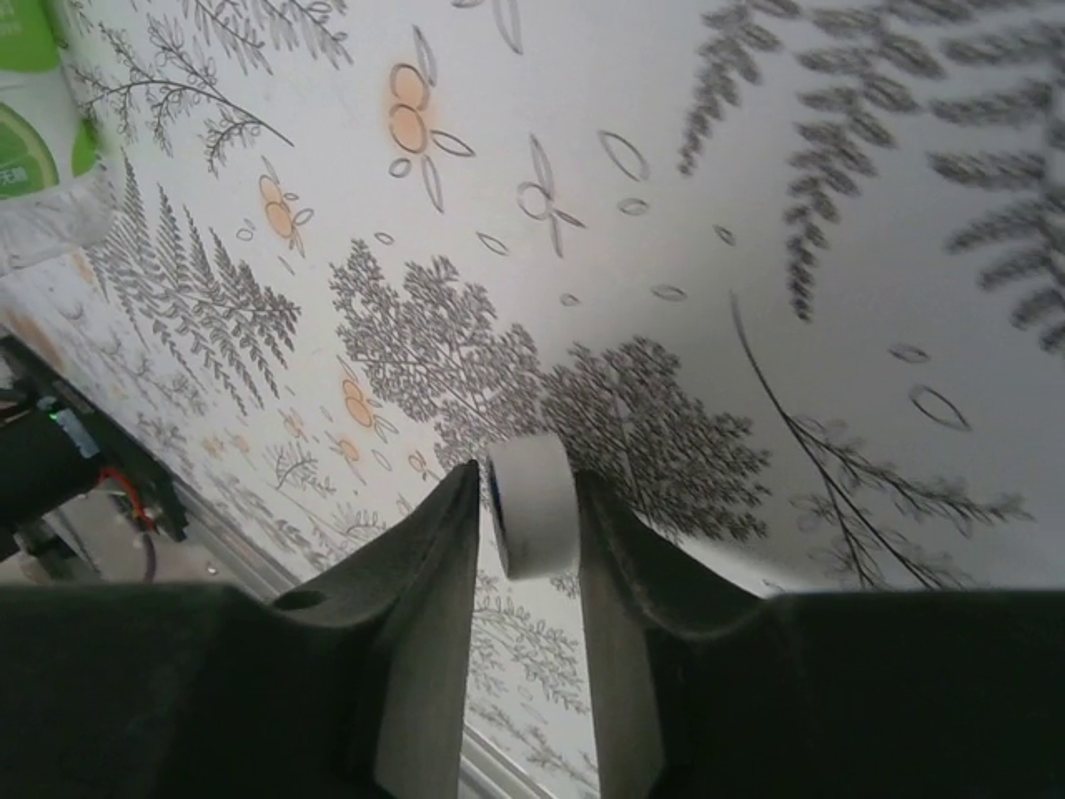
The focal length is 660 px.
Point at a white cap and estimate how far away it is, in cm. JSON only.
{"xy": [536, 508], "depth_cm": 13.1}
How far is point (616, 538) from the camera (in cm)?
10.0
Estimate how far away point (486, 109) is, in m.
0.114
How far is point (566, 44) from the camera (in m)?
0.099
